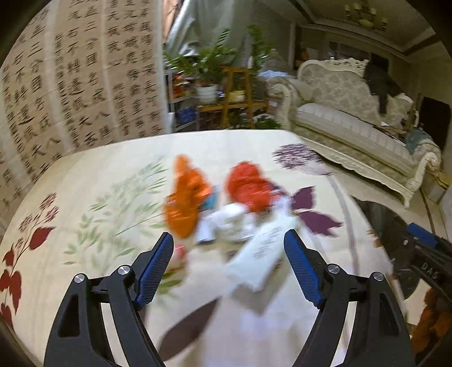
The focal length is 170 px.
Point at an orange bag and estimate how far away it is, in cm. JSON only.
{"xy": [182, 204], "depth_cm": 19.2}
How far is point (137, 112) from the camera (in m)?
0.825
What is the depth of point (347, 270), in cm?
15.2
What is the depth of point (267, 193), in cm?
18.9
